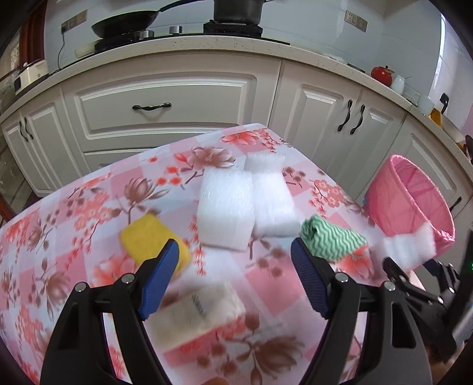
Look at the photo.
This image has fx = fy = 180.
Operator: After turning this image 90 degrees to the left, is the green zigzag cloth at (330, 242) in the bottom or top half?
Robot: top
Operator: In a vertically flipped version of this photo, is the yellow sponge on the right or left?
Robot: left
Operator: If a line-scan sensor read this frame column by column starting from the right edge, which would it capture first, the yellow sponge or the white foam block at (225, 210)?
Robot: the white foam block
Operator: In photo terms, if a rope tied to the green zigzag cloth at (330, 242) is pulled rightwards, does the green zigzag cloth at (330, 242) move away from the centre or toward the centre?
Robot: away from the centre
